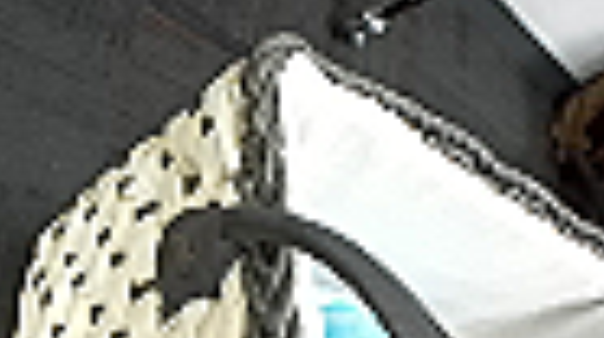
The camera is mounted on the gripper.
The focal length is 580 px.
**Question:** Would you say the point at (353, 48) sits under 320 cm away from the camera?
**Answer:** Yes

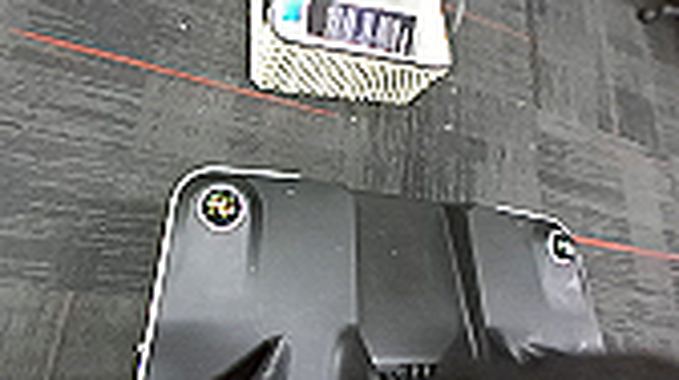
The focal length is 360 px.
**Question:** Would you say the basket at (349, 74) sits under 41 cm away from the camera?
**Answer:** No

